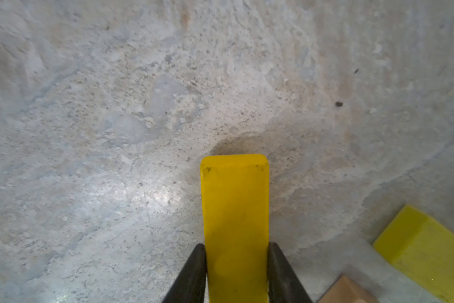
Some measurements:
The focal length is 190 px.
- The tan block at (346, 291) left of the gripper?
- No
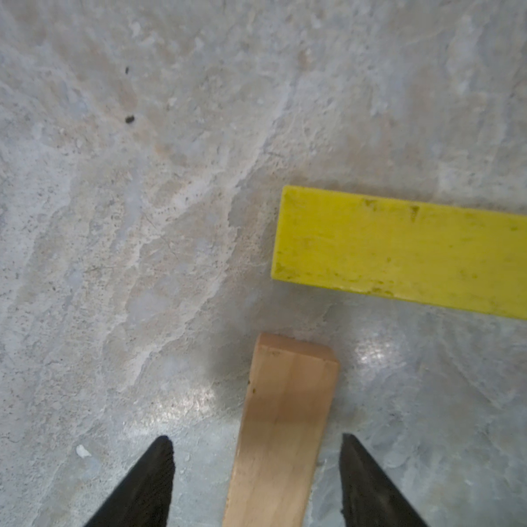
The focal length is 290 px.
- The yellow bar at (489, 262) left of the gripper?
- No
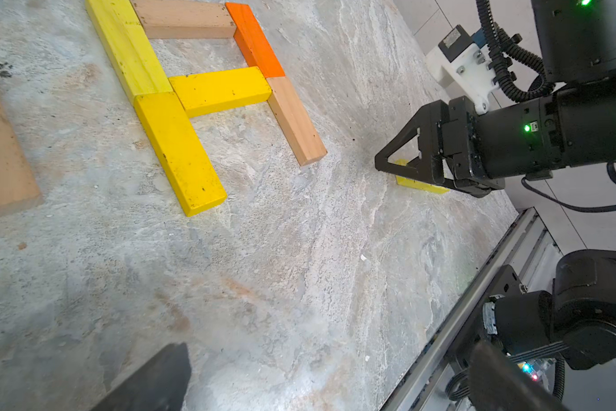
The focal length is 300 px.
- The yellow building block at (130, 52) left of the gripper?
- Yes
